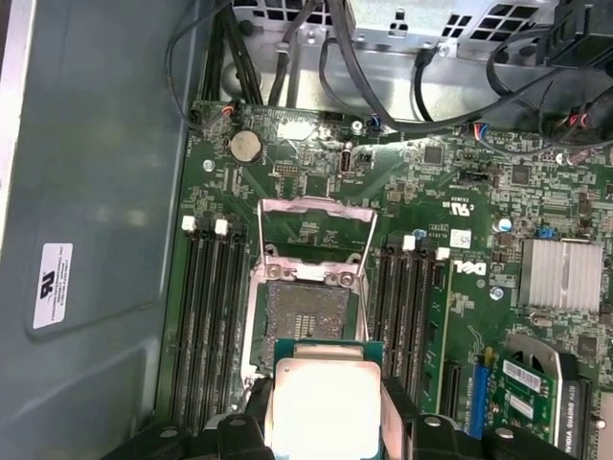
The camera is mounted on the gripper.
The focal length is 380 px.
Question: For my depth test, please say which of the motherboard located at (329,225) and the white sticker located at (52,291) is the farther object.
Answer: motherboard

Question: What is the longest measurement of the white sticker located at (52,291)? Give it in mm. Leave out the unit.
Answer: 30

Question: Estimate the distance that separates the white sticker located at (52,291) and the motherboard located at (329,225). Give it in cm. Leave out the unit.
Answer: 15.6

